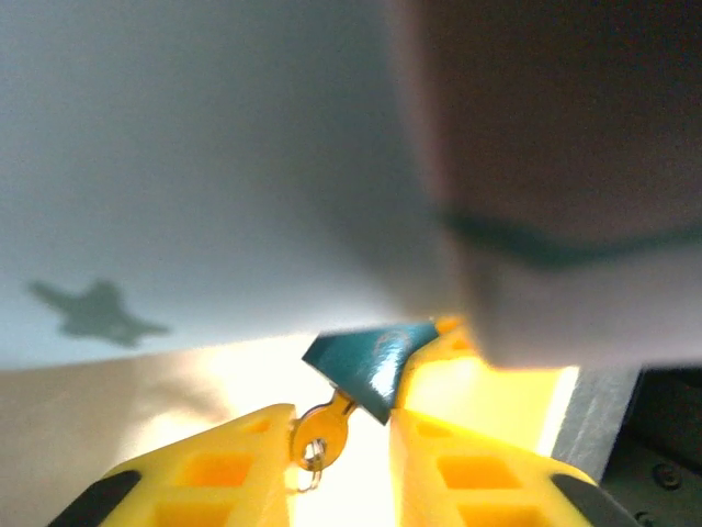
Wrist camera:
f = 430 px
- range to the key located at (320, 436): 9 centimeters
- straight-line distance the key located at (320, 436) to pixel (523, 432): 4 centimeters
- pixel (30, 383) distance from pixel (355, 340): 6 centimeters
- pixel (304, 453) range from camera: 8 centimeters
